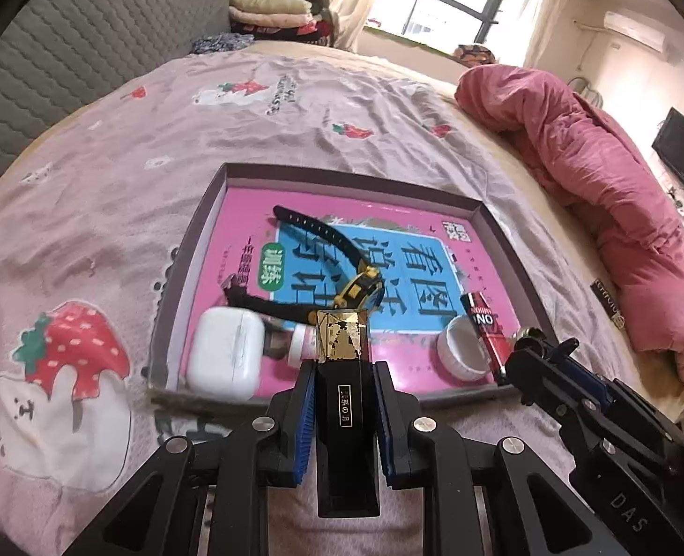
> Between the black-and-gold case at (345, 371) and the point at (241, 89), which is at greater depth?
The point at (241, 89).
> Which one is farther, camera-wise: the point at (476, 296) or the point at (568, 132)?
The point at (568, 132).
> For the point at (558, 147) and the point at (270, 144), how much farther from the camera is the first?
Approx. 19.3 centimetres.
